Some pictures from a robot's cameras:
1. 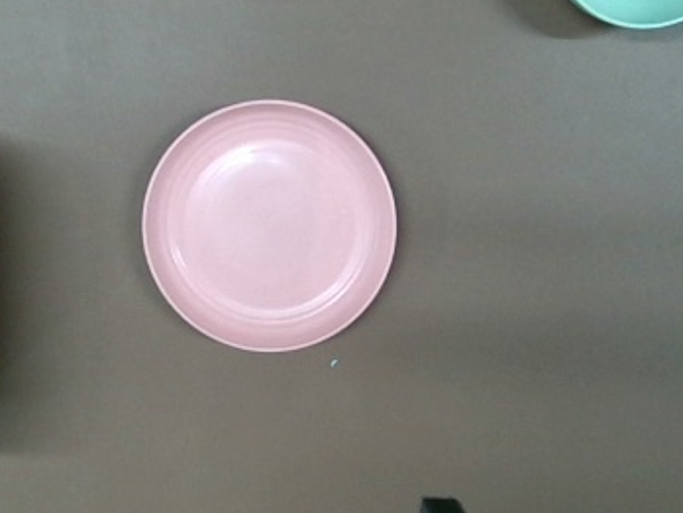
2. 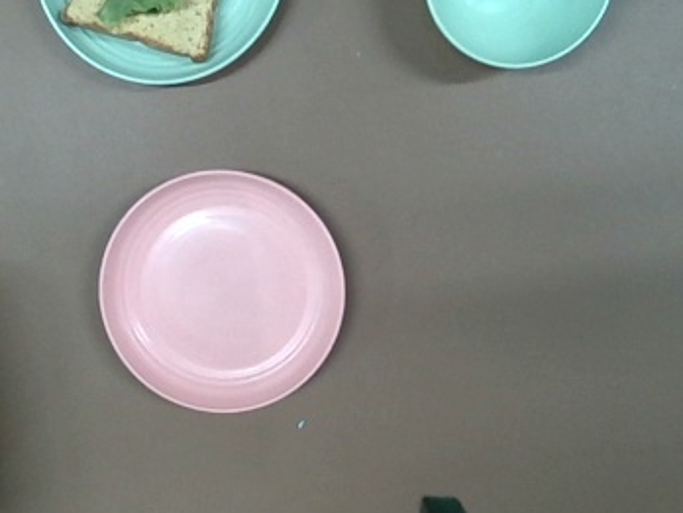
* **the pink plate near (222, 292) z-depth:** 25 inches
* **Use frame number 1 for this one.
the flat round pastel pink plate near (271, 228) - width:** 8 inches
